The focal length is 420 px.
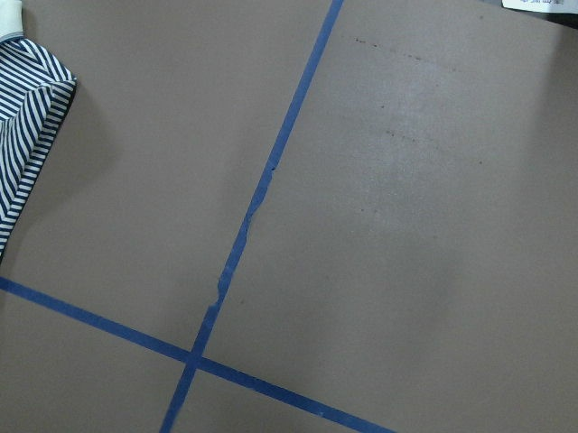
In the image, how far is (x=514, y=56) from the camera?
0.392 meters

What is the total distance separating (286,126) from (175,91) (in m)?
0.112

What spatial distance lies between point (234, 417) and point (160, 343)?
0.086 metres

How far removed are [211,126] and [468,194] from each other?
0.239 meters

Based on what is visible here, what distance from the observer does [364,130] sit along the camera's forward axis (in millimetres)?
382

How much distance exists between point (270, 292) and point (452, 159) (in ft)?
0.656

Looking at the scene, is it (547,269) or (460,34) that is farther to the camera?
(460,34)

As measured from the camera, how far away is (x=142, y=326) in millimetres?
353

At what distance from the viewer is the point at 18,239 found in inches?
14.62

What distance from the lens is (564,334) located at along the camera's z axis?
13.46 inches

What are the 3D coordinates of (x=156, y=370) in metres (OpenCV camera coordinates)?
(-0.110, 0.128, 0.345)

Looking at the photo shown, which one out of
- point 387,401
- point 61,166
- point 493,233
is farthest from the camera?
point 61,166

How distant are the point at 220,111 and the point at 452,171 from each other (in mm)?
218

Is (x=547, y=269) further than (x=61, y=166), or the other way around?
(x=61, y=166)

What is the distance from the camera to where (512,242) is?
1.174 ft

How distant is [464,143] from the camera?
0.376 meters

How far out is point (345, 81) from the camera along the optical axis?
0.392m

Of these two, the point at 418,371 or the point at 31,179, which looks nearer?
the point at 418,371

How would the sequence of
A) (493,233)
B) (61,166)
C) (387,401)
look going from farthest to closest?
1. (61,166)
2. (493,233)
3. (387,401)

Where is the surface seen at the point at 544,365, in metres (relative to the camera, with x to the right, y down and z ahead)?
(0.206, 0.122, 0.338)

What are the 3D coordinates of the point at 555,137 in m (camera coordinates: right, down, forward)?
(0.239, -0.070, 0.375)

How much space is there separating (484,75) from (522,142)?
72 millimetres

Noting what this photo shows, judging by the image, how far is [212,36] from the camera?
406mm
